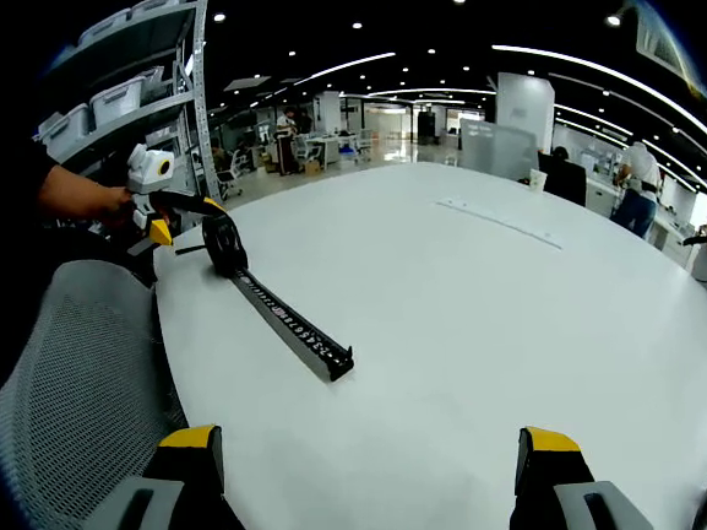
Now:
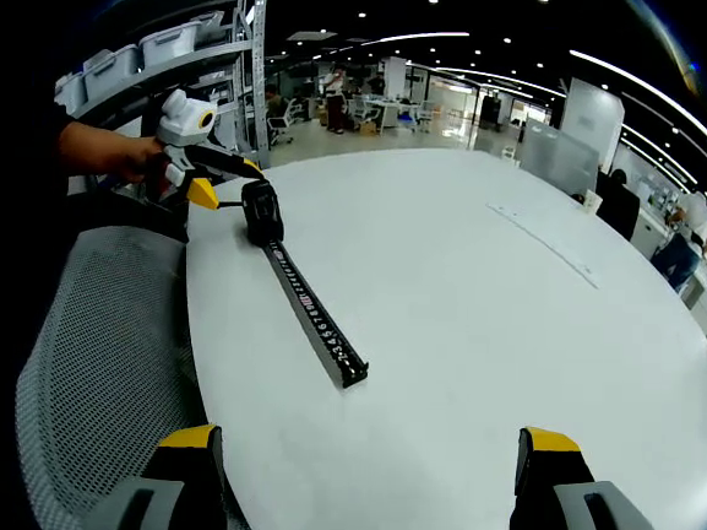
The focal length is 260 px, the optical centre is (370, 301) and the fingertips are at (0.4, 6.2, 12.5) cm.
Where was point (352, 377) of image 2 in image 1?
[338, 367]
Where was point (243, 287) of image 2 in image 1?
[215, 315]
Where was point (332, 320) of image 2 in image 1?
[308, 322]
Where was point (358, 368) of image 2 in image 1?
[342, 356]
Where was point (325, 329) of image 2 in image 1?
[302, 331]
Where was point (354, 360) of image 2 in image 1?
[337, 350]
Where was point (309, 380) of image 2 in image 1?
[294, 381]
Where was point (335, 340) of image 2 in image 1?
[313, 338]
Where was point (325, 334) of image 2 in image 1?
[303, 335]
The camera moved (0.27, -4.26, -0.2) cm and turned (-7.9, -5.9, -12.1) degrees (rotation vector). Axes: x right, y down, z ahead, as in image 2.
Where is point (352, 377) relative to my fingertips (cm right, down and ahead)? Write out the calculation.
Same point in image 1: (338, 367)
Lens distortion: small
Corrected for the turn = (338, 367) rotated by (7.9, 5.9, 12.1) degrees = (356, 325)
Disparity in y = 325 - 377 = -52 px
Pixels from centre = 325 - 301 = 24 px
Depth = (focal length × move down - pixels from centre × move ahead) / disparity = (260 × (-4.26) - 24 × (-0.2)) / (-52) = (-1107.6 - (-4.8)) / (-52) = -1102.8 / (-52) = 21.2 cm
Right of the camera ≈ -1.5 cm
Down from the camera ≈ 6.4 cm
Offset = (right, down, depth) - fingertips = (-1.5, 6.4, 21.2) - (0.4, 6.2, 12.5) = (-1.9, 0.2, 8.7) cm
Between the fingers? no
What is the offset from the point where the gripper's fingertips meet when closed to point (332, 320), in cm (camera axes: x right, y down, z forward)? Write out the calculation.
Same point in image 1: (308, 322)
Lens distortion: small
Corrected for the turn = (308, 322) rotated by (7.9, 5.9, 12.1) degrees = (336, 276)
Disparity in y = 276 - 320 = -44 px
Pixels from centre = 276 - 301 = -25 px
Depth = (focal length × move down - pixels from centre × move ahead) / disparity = (260 × (-4.26) - (-25) × (-0.2)) / (-44) = (-1107.6 - 5) / (-44) = -1112.6 / (-44) = 25.3 cm
Right of the camera = (x - centre x) × depth / focal length = (332 - 370) × 25.3 / 260 = -3.7 cm
Down from the camera = (y - centre y) × depth / focal length = (320 - 301) × 25.3 / 260 = 1.8 cm
Offset = (right, down, depth) - fingertips = (-3.7, 1.8, 25.3) - (0.4, 6.2, 12.5) = (-4.1, -4.4, 12.8) cm
Between the fingers? no
